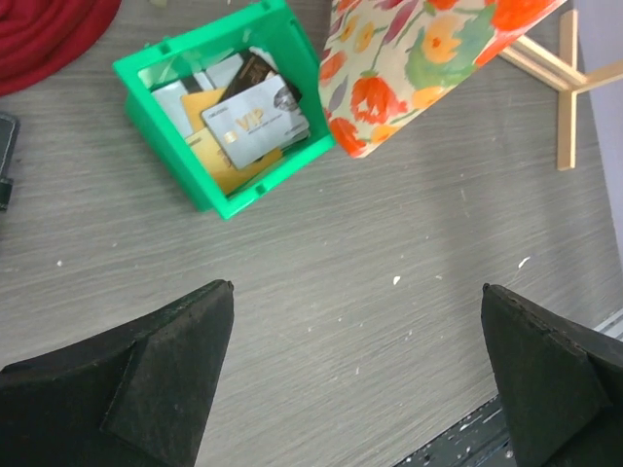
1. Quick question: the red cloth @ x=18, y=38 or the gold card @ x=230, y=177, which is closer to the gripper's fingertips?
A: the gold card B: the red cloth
A: the gold card
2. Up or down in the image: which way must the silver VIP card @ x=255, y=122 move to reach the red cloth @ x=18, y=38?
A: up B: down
A: up
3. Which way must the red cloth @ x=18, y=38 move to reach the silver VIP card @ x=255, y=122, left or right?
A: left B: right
B: right
